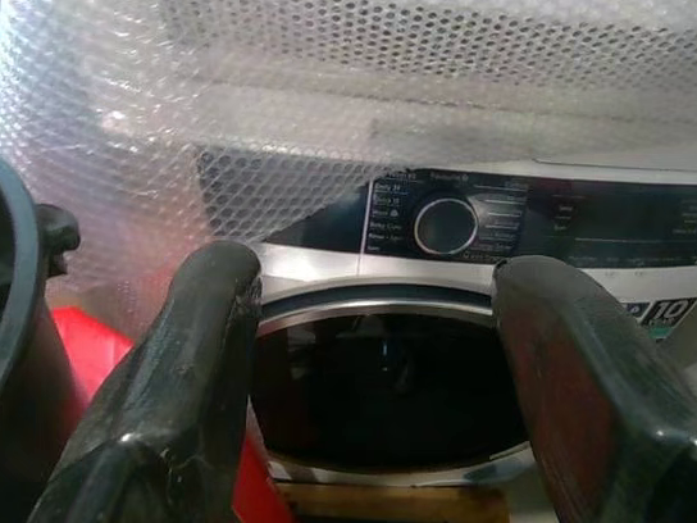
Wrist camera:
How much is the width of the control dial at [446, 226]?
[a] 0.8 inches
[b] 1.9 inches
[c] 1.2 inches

[b]

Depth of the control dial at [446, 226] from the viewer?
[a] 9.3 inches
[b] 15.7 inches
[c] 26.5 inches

[b]

